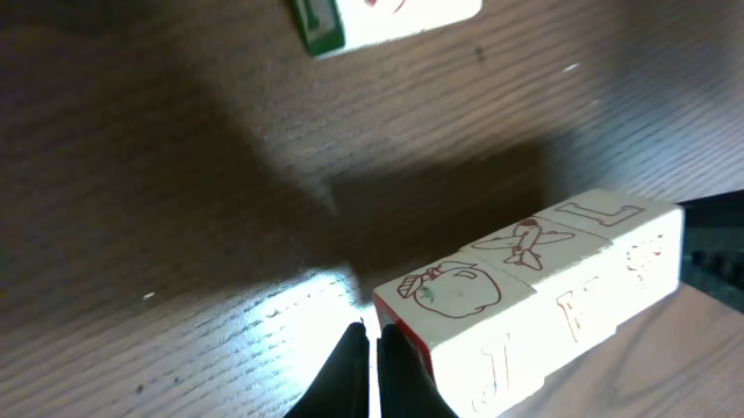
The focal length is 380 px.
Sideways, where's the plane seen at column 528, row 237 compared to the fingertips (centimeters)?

4.5cm right.

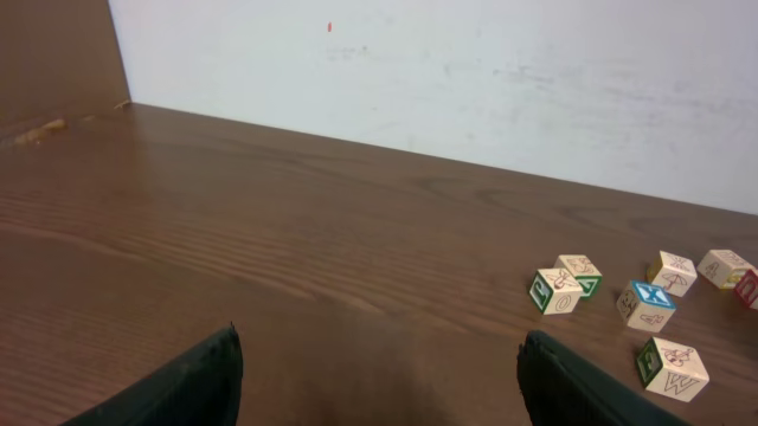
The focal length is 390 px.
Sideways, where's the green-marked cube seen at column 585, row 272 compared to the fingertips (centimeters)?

18.8cm right.

